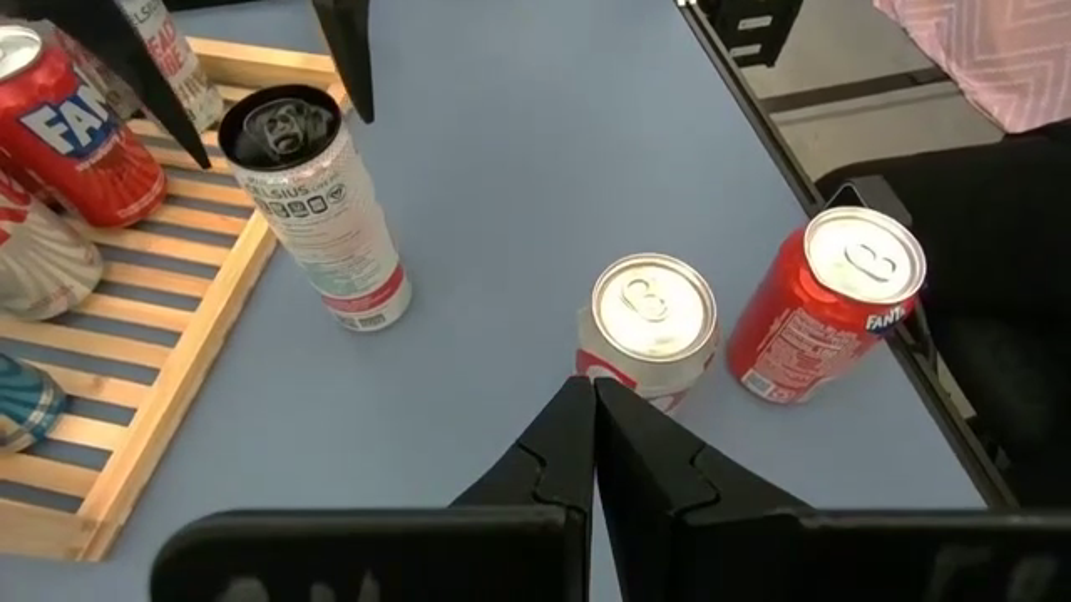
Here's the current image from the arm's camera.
In the real world, how wide is the silver can near x=295, y=161?

5.1 cm.

What's the biggest dimension of the red can near x=834, y=295?

12.2 cm.

